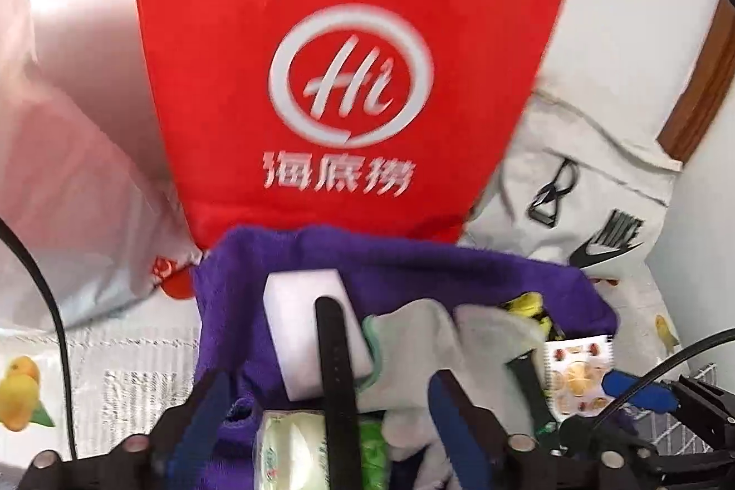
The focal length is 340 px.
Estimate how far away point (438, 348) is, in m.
0.185
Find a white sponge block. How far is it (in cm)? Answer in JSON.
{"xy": [300, 311], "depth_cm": 21.0}
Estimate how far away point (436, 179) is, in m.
0.216
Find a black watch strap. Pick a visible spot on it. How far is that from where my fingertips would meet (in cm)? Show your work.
Where the fingertips would meet: at (327, 374), depth ≈ 13.1 cm
Black watch strap: at (339, 400), depth ≈ 17.9 cm
Ahead = object depth − fingertip depth = 17.9 − 13.1 = 4.8 cm
Right of the fingertips ≈ 0.7 cm
Down from the fingertips ≈ 2.8 cm
Distance = √(ahead² + right² + down²) = √(4.8² + 0.7² + 2.8²) = 5.6 cm
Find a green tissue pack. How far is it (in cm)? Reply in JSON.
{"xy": [294, 462], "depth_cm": 15.8}
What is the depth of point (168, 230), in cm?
26.0
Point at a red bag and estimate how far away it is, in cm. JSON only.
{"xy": [334, 65], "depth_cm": 14.8}
